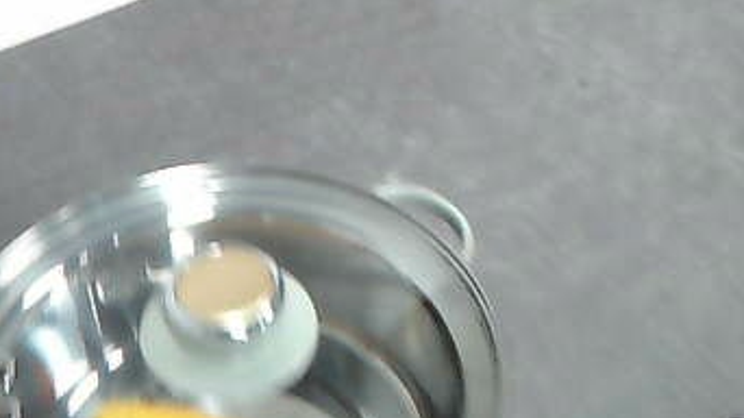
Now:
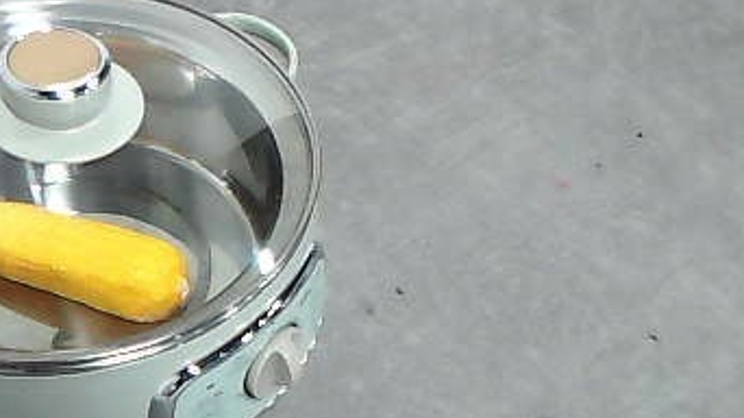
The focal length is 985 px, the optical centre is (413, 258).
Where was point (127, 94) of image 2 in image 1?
[302, 320]
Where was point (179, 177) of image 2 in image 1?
[347, 365]
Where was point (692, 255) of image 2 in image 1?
out of view
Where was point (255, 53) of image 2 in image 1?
[429, 239]
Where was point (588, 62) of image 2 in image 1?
out of view
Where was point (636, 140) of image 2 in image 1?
out of view
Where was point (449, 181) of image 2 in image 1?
[627, 343]
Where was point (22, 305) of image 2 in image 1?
out of view
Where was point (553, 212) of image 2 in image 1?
out of view
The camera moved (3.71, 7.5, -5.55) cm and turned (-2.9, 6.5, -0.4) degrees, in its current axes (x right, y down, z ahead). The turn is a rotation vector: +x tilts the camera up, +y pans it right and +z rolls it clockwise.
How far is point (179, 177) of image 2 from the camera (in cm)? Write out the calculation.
Match in image 1: (347, 365)
Lens distortion: small
Without the rotation = (347, 365) rotated by (2.9, -6.5, 0.4) degrees = (233, 315)
Disparity in y = 315 − 177 = 138 px
Pixels from centre = 315 − 258 = 57 px
Depth = (focal length × move down − pixels from centre × move ahead) ÷ disparity = (985 × 7.5 − 57 × (-5.55)) ÷ 138 = (7387.5 − (-316.35)) ÷ 138 = 7703.85 ÷ 138 = 55.8 cm
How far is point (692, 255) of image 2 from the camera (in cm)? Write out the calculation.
Match in image 1: out of view, so can't triangulate
Estimated depth ≈ 67.5 cm
